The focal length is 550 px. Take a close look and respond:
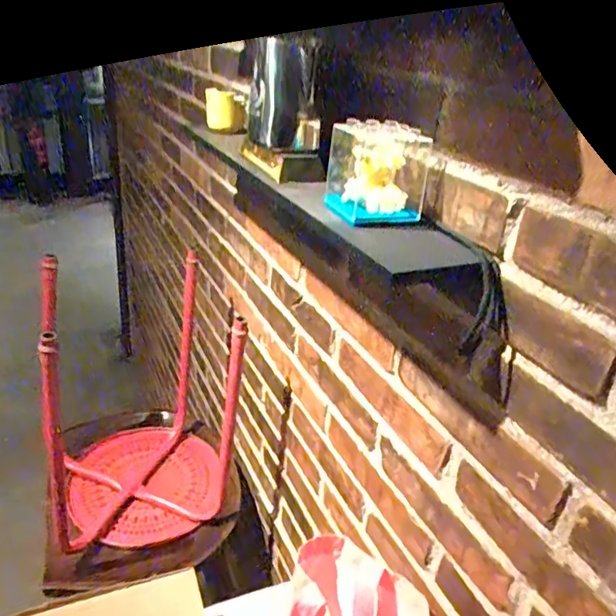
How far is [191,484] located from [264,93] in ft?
2.405

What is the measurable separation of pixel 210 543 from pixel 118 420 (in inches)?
14.98

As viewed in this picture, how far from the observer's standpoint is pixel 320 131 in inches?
25.71

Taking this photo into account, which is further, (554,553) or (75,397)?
(75,397)

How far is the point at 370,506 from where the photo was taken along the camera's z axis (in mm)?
716

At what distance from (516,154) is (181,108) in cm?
55.2

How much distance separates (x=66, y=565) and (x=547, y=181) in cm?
91.9

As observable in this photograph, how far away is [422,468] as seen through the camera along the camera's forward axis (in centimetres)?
57.8

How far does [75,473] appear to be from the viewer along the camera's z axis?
997mm

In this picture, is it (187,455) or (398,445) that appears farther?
(187,455)

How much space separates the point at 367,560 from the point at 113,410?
0.738 metres

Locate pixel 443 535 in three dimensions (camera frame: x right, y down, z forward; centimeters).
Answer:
(13.7, 23.1, 55.7)

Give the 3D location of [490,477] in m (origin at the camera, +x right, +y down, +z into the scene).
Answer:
(0.163, 0.151, 0.489)

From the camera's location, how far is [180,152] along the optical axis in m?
1.003

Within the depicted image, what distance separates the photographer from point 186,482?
3.428ft

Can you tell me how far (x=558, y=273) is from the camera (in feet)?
1.324

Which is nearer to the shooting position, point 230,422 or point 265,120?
point 265,120

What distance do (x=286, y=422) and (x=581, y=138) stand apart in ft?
2.249

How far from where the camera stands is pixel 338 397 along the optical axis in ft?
2.456

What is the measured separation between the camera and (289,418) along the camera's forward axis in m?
0.921

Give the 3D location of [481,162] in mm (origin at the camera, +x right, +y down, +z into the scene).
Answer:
(144, -121, 458)

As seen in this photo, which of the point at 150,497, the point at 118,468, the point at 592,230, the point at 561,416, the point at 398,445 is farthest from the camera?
the point at 118,468

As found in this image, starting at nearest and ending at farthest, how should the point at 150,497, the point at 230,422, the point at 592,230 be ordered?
the point at 592,230, the point at 230,422, the point at 150,497
